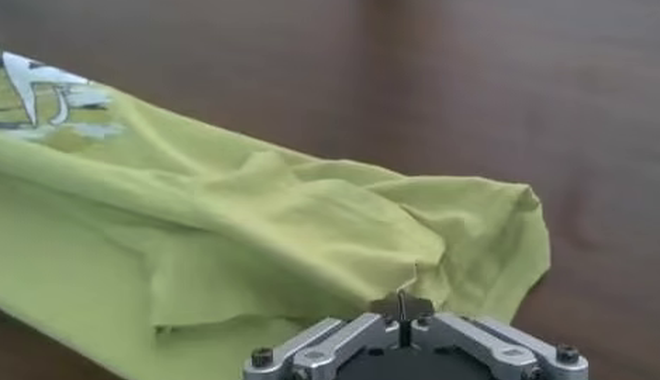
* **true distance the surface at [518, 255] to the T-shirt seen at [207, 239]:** 20.1 centimeters
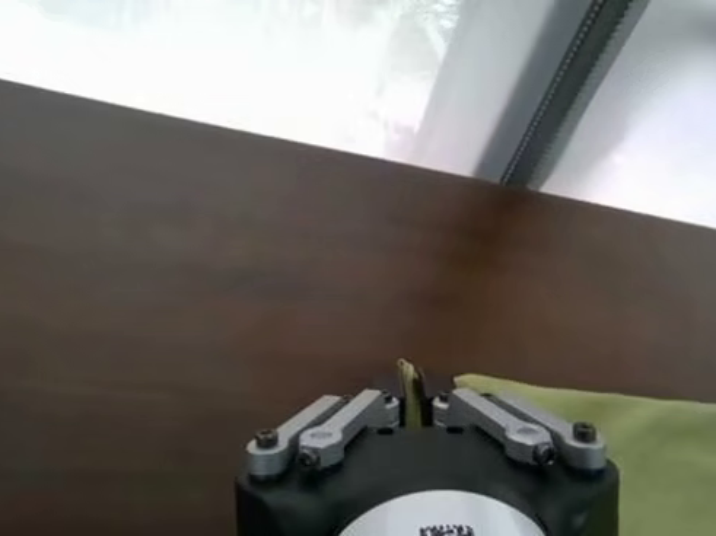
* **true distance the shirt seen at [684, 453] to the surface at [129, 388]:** 26.2 centimeters
